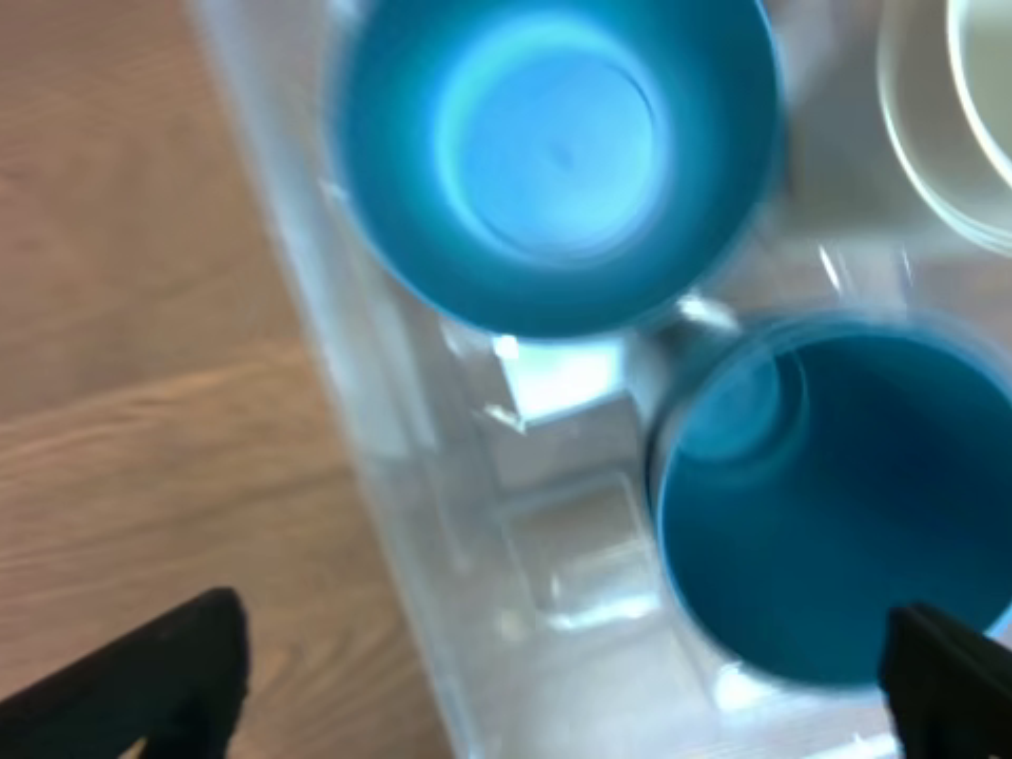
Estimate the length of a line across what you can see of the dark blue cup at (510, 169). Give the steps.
Real span ~ 16.4 cm
Edge pixels: (336, 169), (770, 169)
Apparent span = 770 - 336 = 434 px
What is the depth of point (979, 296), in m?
0.36
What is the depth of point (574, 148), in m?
0.32
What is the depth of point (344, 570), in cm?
37.4
